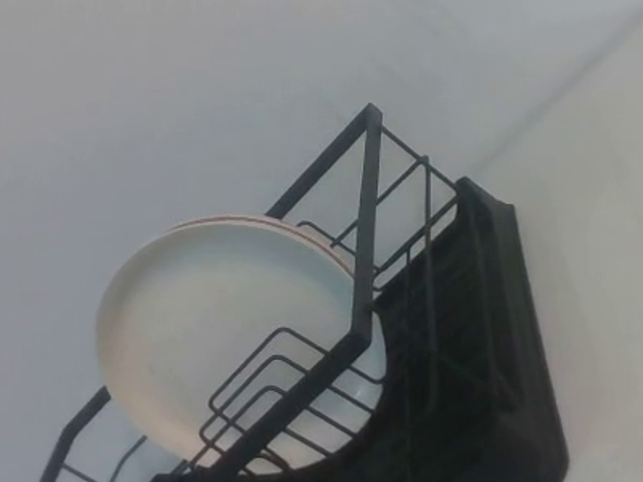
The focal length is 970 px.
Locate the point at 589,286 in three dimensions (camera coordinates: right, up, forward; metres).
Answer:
(0.153, -0.026, 0.548)

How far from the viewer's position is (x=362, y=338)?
531 millimetres

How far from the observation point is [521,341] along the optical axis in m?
0.532

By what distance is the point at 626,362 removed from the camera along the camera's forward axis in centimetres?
47.4

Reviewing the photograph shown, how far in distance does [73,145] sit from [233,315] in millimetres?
228

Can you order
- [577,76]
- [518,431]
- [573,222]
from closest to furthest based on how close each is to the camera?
[518,431], [573,222], [577,76]

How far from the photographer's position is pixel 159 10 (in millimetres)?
719

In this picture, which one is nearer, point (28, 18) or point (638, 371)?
point (638, 371)

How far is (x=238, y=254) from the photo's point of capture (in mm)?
607

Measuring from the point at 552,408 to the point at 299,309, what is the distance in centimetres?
18.2

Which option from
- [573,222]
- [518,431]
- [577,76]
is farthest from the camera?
[577,76]

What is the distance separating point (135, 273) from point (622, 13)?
404 millimetres

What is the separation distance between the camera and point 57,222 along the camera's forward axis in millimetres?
789

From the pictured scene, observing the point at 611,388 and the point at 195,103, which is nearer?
the point at 611,388

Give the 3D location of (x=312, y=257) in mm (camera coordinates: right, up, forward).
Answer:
(-5, -10, 591)

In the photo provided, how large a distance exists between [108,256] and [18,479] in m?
0.240

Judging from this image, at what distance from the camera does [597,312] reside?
1.721 feet

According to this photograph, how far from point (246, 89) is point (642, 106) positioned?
292mm

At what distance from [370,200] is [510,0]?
0.219 metres

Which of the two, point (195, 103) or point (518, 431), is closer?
point (518, 431)

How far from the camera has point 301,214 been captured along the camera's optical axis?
2.516 feet

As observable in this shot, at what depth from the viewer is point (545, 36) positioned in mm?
727

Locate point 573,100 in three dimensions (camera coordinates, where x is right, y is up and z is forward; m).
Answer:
(0.193, 0.108, 0.735)
